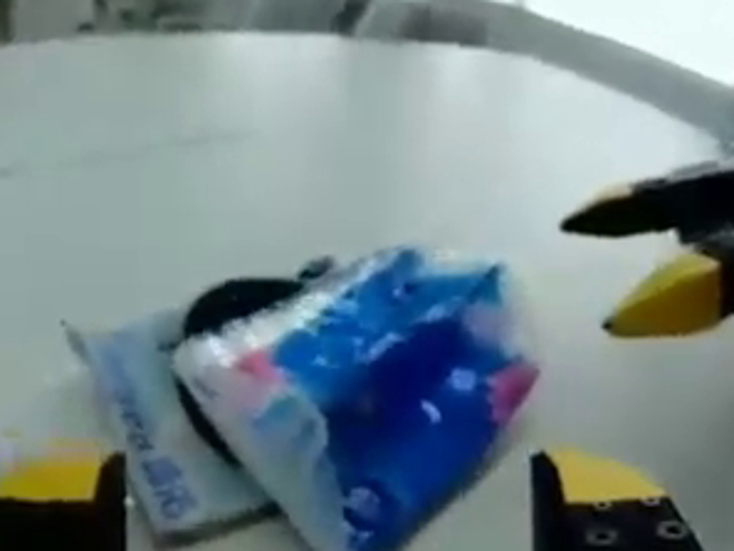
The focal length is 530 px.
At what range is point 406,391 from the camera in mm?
207

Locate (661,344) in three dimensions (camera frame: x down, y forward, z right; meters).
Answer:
(0.054, 0.342, 0.217)

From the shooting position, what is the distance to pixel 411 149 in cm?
58.3

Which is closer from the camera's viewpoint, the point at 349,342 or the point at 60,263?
the point at 349,342

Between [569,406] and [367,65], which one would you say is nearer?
[569,406]

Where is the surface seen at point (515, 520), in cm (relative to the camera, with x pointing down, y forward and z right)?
(10.7, 20.6, 6.6)

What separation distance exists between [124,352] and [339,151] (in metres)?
0.36

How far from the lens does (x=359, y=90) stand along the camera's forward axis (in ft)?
2.56

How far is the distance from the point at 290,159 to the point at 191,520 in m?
0.38

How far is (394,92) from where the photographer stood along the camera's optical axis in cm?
80.9

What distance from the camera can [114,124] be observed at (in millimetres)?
484

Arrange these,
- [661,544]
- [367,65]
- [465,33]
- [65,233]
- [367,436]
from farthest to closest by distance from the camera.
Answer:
1. [465,33]
2. [367,65]
3. [65,233]
4. [367,436]
5. [661,544]

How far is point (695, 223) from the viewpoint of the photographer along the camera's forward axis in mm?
253

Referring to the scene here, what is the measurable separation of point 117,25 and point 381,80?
8.705ft

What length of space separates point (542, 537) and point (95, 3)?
3.40 m

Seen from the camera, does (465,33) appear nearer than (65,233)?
No

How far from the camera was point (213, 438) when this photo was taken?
7.76 inches

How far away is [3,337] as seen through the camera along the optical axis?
0.22 m

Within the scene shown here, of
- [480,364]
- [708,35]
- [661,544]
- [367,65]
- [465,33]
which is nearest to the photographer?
[661,544]

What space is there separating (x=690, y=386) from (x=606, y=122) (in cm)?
91.4

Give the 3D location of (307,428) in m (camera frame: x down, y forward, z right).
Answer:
(0.048, 0.159, -0.018)

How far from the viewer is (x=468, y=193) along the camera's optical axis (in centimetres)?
50.3

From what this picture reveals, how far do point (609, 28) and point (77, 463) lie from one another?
256.9 centimetres
